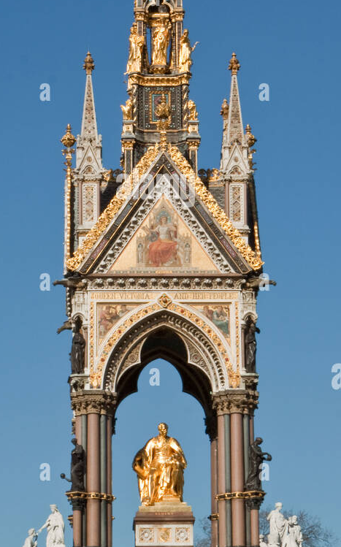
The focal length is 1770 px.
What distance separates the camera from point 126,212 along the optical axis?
42437 millimetres

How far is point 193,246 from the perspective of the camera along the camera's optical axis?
42.4 meters

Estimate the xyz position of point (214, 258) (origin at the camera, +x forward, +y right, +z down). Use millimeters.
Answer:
(42237, 1048, -350)

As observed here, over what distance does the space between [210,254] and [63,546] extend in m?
7.80

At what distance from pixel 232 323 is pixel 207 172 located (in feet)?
14.6

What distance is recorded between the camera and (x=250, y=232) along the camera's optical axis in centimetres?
4313

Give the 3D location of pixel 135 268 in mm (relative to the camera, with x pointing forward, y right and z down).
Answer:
(42165, -837, -122)

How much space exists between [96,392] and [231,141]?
7.27 metres

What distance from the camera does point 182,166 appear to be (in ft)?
141

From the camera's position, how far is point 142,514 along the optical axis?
139 feet

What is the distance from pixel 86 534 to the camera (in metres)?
40.9

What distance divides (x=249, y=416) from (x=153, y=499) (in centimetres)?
316

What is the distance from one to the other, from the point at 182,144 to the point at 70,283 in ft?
16.3

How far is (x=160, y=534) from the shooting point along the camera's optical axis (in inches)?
1655

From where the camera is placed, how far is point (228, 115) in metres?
44.2

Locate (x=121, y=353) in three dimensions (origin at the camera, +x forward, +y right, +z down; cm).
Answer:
(4213, -117, 190)

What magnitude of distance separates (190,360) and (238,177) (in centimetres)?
468

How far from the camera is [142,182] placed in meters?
42.9
